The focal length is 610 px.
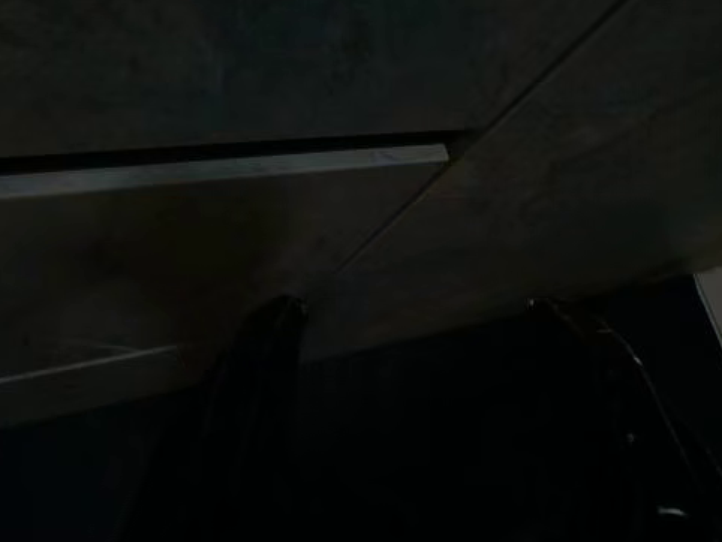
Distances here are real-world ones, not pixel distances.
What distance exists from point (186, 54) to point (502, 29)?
73 millimetres

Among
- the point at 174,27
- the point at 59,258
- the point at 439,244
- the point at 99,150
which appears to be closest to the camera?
the point at 174,27

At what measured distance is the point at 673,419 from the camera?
0.075 meters

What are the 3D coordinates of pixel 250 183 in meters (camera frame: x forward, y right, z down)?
(0.184, -0.033, -0.027)

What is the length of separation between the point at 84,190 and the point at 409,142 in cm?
10.0

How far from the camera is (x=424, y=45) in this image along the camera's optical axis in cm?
14.0

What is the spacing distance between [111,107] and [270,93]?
0.035m

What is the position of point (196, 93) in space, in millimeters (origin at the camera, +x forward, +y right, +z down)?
(135, -37, -40)

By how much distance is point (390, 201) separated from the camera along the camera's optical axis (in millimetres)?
238

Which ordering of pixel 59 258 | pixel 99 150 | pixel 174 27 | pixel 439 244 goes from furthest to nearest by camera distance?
1. pixel 439 244
2. pixel 59 258
3. pixel 99 150
4. pixel 174 27

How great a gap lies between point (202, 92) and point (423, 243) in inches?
7.86

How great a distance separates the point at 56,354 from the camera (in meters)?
0.345

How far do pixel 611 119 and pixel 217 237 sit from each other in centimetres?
14.9

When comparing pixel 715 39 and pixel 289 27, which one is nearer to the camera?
pixel 289 27

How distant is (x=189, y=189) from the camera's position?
177 millimetres

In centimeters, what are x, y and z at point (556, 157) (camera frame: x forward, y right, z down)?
(24.3, 7.9, -4.6)

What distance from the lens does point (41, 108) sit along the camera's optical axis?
12.7cm

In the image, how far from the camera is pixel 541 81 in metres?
0.173

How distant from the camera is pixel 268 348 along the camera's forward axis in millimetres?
92

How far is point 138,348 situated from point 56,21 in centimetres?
30.7

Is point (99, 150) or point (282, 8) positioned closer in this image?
point (282, 8)

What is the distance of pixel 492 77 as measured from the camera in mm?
163

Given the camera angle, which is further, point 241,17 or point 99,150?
point 99,150
